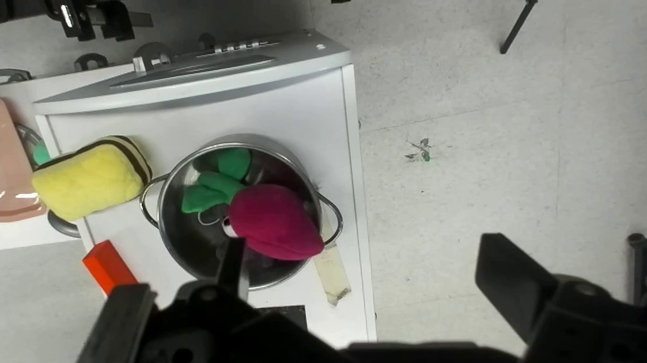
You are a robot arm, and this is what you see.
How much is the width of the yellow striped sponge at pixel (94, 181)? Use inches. 1.9 inches.
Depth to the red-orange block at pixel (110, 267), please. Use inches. 14.6 inches.
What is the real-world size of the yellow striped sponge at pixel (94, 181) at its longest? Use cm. 8.3 centimeters.
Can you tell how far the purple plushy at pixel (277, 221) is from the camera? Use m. 0.292 meters.
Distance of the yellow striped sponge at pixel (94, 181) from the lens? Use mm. 308 millimeters.
